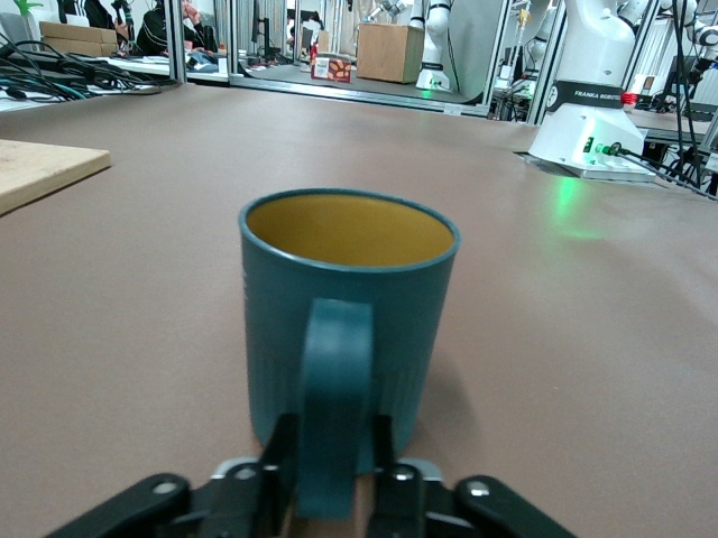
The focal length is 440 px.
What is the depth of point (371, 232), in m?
0.20
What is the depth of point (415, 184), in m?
0.59
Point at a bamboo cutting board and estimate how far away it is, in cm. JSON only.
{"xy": [34, 168], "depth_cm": 42.4}
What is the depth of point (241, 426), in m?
0.19
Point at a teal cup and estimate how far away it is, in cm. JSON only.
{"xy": [348, 268], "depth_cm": 12.1}
